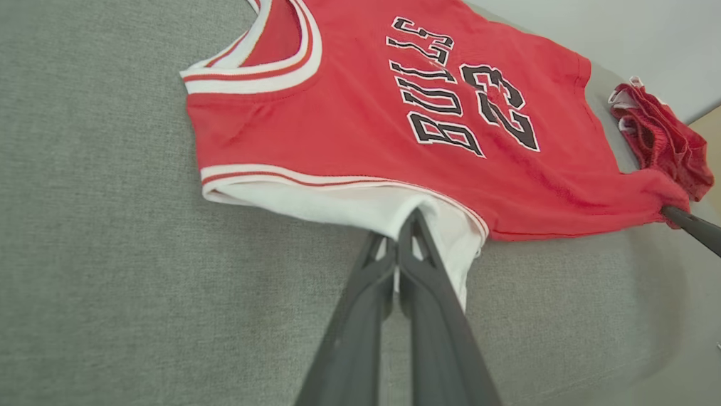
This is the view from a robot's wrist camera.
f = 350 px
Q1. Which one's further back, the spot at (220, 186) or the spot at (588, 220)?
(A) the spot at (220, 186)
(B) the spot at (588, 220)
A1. B

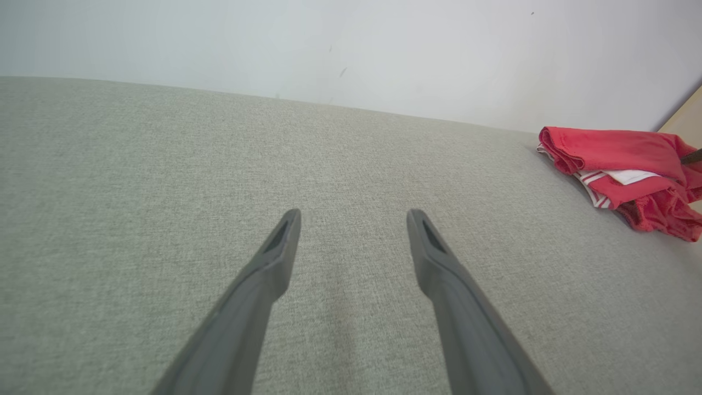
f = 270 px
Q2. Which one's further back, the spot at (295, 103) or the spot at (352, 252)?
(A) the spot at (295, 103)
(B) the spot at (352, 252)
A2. A

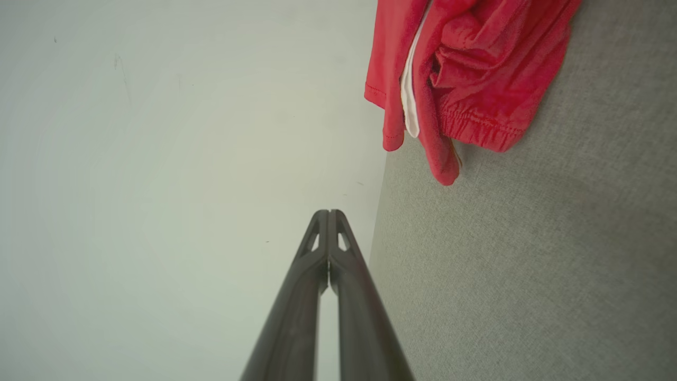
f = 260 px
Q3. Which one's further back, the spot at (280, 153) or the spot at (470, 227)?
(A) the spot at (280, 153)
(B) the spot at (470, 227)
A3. A

